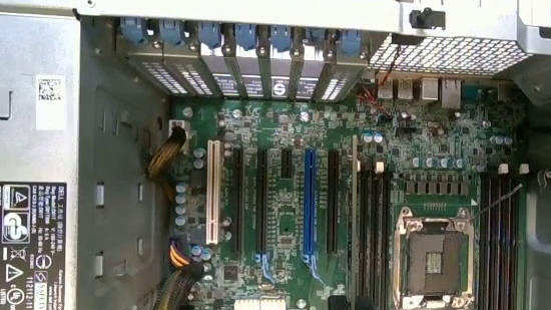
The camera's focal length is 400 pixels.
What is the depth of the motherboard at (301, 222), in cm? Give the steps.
True span ≈ 31.9 cm
Edges: (172, 224), (524, 220)
Span in the image = sqrt((524 - 172)^2 + (224 - 220)^2) = 352 px
Depth = focal length * true span / span in the image = 400 * 31.9 / 352 = 36.2 cm
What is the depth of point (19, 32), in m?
0.183
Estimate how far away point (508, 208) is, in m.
0.367
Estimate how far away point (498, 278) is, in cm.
36.6
